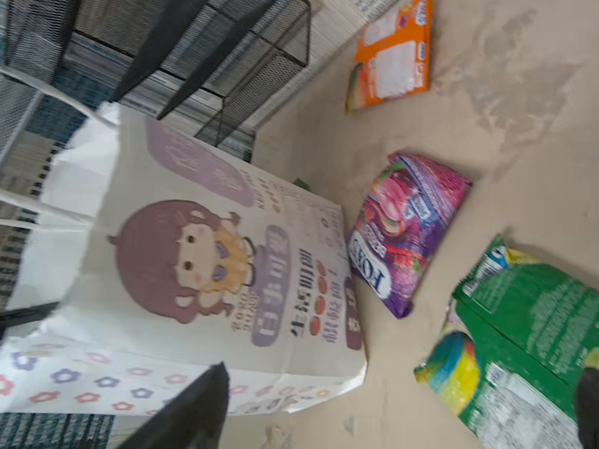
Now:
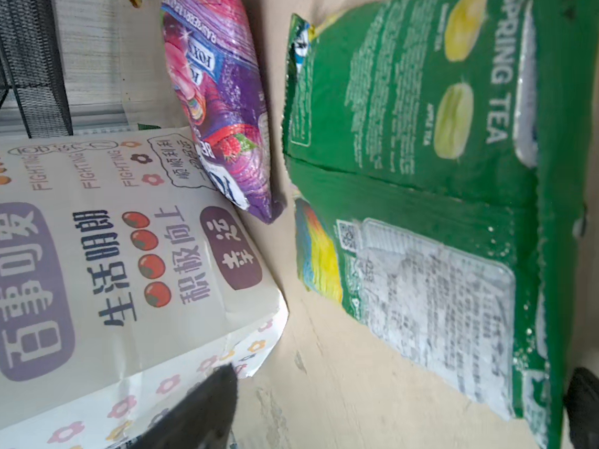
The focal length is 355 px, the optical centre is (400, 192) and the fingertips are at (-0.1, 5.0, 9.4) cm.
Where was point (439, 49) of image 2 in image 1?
[598, 328]
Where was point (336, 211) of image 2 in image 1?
[494, 357]
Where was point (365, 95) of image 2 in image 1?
[545, 317]
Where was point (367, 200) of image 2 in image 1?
[522, 366]
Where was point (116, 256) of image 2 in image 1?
[309, 289]
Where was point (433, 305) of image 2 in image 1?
[540, 442]
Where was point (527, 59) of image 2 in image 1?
out of view
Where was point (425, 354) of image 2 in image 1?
out of view
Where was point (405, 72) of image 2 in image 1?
[575, 324]
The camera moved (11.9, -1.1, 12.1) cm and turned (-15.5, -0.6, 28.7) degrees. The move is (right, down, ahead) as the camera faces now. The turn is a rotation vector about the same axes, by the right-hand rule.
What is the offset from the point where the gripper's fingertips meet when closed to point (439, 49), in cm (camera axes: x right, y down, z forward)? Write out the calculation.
Same point in image 1: (598, 328)
Lens distortion: small
With the camera's turn undone = (598, 328) rotated by (15.5, 0.6, -28.7) degrees = (614, 122)
Parallax in x = 614 - 439 = 175 px
Pixels from centre = 614 - 400 = 214 px
Depth = (focal length * move right - pixels from centre * move ahead) / parallax = (355 * 11.9 - 214 * 12.1) / 175 = (4224.5 - 2589.4) / 175 = 1635.1 / 175 = 9.3 cm
Right of the camera: about 1.0 cm
Down from the camera: about -3.5 cm
Offset = (right, down, depth) - fingertips = (1.0, -3.5, 9.3) - (-0.1, 5.0, 9.4) = (1.1, -8.5, -0.1) cm
Would closing now pinch that exact spot? no
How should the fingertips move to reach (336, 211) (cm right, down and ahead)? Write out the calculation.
Same point in image 1: (494, 357)
Lens distortion: small
With the camera's turn undone = (494, 357) rotated by (15.5, 0.6, -28.7) degrees = (533, 195)
Parallax in x = 533 - 336 = 197 px
Pixels from centre = 533 - 400 = 133 px
Depth = (focal length * move right - pixels from centre * move ahead) / parallax = (355 * 11.9 - 133 * 12.1) / 197 = (4224.5 - 1609.3) / 197 = 2615.2 / 197 = 13.3 cm
Right of the camera = (x - centre x) * depth / focal length = (336 - 400) * 13.3 / 355 = -2.4 cm
Down from the camera = (y - centre y) * depth / focal length = (211 - 192) * 13.3 / 355 = 0.7 cm
Offset = (right, down, depth) - fingertips = (-2.4, 0.7, 13.3) - (-0.1, 5.0, 9.4) = (-2.3, -4.3, 3.9) cm
Would closing now pinch that exact spot? no
